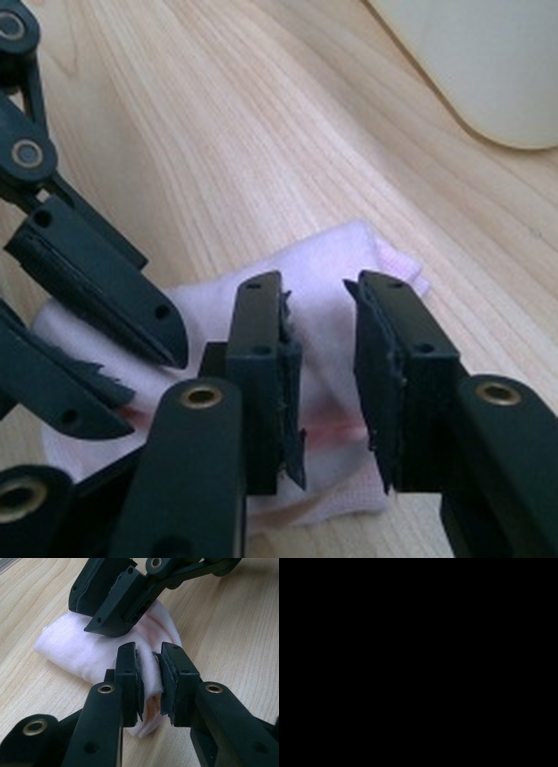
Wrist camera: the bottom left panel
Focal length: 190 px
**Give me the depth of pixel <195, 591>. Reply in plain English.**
Along the camera's viewing axis, pixel <195, 591> is 0.166 metres out.

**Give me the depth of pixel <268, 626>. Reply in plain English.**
Along the camera's viewing axis, pixel <268, 626> is 0.145 metres out.

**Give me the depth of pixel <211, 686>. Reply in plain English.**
Along the camera's viewing axis, pixel <211, 686> is 0.067 metres out.

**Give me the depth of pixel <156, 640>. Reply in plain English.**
Along the camera's viewing axis, pixel <156, 640> is 0.106 metres out.

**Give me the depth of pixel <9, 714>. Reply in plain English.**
Along the camera's viewing axis, pixel <9, 714> is 0.118 metres out.

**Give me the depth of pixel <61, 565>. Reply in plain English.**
Along the camera's viewing axis, pixel <61, 565> is 0.190 metres out.

